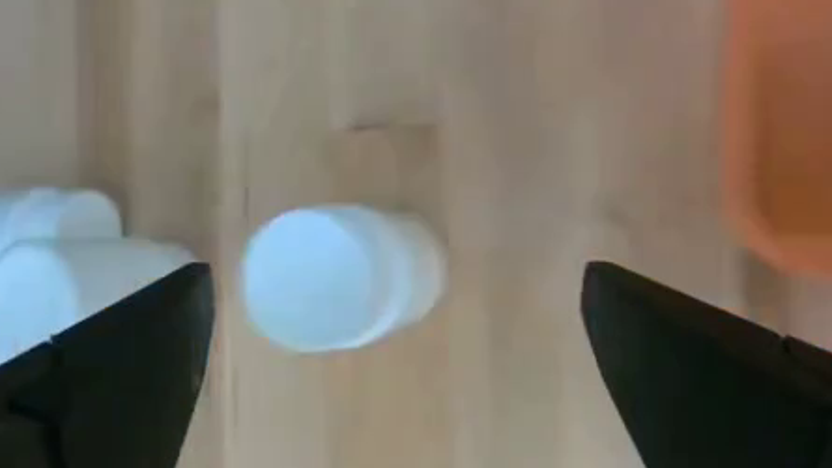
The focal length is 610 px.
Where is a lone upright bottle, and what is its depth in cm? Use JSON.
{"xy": [329, 277], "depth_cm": 14.7}
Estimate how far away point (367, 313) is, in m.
0.144
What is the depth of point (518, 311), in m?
0.198
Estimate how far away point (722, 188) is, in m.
0.179
